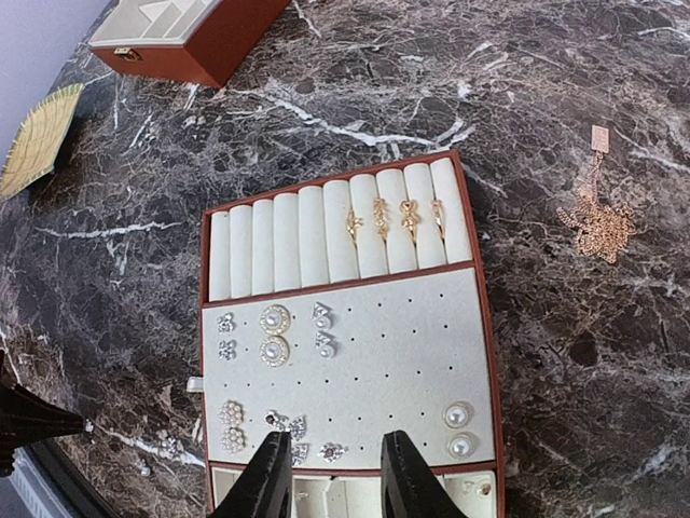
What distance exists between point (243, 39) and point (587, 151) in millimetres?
279

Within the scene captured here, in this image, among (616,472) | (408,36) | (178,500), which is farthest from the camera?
(408,36)

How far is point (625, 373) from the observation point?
0.139 meters

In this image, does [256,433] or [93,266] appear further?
[93,266]

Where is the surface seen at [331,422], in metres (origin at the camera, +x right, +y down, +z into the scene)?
(-0.002, 0.076, 0.162)

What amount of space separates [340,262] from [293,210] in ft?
0.139

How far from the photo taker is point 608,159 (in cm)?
16.7

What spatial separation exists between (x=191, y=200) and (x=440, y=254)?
18.7 cm

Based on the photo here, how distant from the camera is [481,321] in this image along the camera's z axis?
6.00 inches

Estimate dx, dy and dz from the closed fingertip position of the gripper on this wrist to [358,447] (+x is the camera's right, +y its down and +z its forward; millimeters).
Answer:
(10, 34, 61)

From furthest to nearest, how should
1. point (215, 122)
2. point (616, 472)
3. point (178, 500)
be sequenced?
point (215, 122), point (178, 500), point (616, 472)

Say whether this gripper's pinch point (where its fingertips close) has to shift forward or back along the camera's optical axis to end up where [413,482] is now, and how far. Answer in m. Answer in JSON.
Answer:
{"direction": "back", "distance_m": 0.027}

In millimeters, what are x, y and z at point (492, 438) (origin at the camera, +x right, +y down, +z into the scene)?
(68, 77, 137)

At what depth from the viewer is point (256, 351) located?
18.4 centimetres

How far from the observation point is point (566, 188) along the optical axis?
0.173 meters

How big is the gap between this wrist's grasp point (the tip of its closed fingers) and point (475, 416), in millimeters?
79

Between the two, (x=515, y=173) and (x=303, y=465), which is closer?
(x=303, y=465)

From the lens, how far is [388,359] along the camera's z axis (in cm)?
16.1

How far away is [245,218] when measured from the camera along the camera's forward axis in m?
0.212

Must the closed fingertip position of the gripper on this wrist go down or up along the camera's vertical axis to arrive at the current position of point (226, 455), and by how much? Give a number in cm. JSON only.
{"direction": "down", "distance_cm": 5.3}

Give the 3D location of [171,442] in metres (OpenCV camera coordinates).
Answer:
(-0.109, 0.123, 0.211)

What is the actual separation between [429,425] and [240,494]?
10.7 centimetres

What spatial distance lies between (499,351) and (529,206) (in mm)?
78

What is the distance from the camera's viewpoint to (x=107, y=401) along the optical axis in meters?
0.243

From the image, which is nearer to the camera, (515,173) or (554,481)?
(554,481)

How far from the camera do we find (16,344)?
319mm
